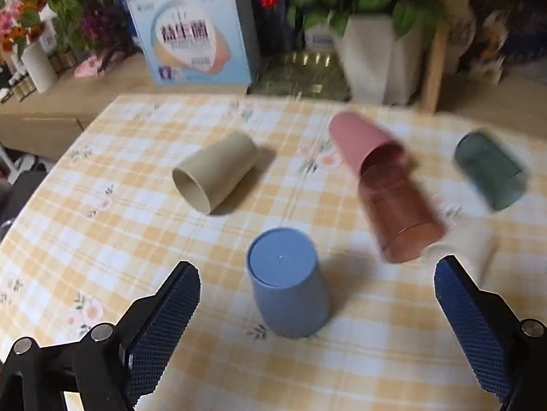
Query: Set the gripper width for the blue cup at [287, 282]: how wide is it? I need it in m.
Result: 0.055 metres
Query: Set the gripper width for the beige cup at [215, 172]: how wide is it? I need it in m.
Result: 0.064 metres
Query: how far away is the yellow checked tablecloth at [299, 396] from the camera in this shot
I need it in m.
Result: 0.241 metres
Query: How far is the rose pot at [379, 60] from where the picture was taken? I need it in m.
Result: 0.464 metres
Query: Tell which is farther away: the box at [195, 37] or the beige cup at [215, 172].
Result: the box
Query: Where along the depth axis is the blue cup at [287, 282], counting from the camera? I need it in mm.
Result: 215 millimetres
